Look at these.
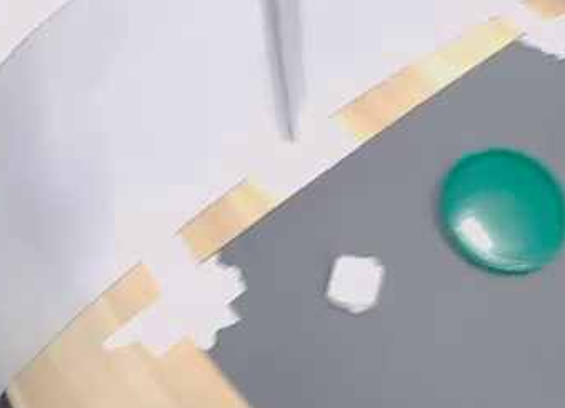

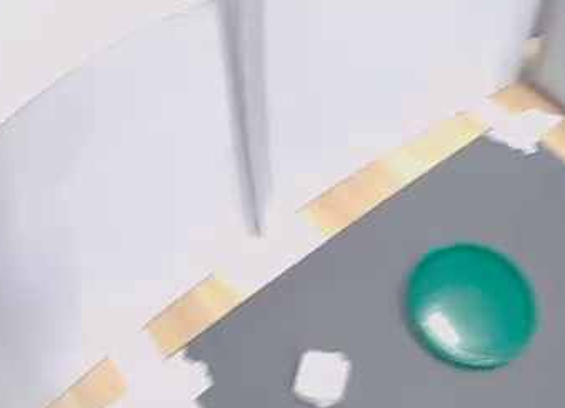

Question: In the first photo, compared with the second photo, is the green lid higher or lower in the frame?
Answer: higher

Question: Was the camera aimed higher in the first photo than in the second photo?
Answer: no

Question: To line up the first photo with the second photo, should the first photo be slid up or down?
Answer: down

